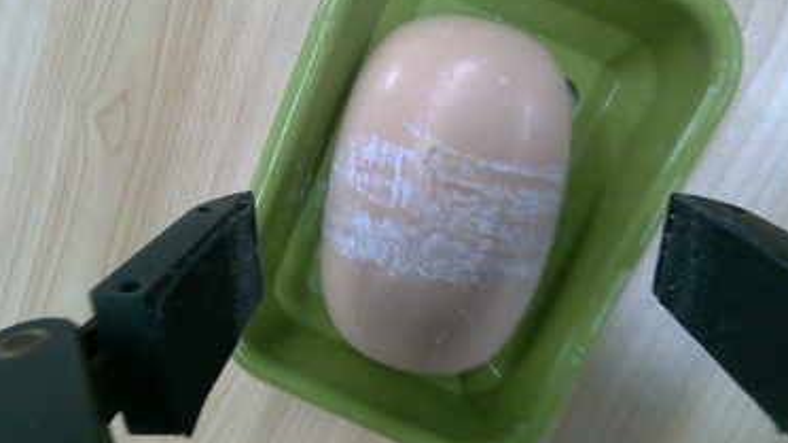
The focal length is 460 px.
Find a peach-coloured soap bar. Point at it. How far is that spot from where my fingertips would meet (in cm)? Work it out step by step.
Where the fingertips would meet: at (452, 216), depth ≈ 11.2 cm
Peach-coloured soap bar: at (450, 198), depth ≈ 10.2 cm
Forward = object depth - fingertip depth = 10.2 - 11.2 = -1.0 cm
Right of the fingertips ≈ -0.1 cm
Down from the fingertips ≈ -0.4 cm
Distance = sqrt(forward^2 + right^2 + down^2) = sqrt((-1.0)^2 + (-0.1)^2 + (-0.4)^2) = 1.1 cm
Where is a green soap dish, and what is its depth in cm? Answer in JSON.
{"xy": [693, 49], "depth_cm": 10.3}
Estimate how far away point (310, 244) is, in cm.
13.2
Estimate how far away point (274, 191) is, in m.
0.108
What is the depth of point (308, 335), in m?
0.130
